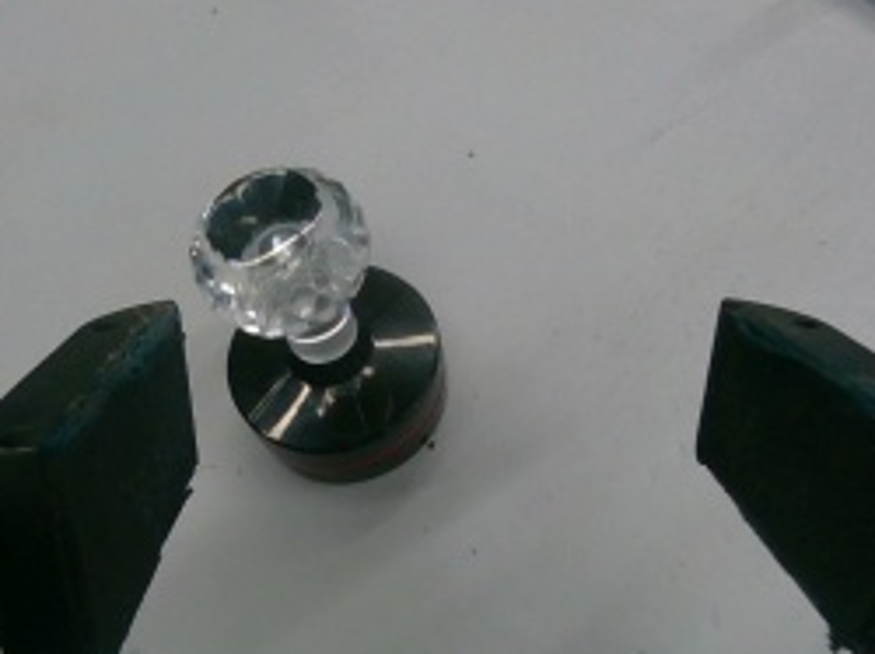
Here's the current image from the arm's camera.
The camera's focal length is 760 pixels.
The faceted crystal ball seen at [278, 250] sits 14 centimeters from the camera.
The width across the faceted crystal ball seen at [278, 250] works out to 3 centimeters.
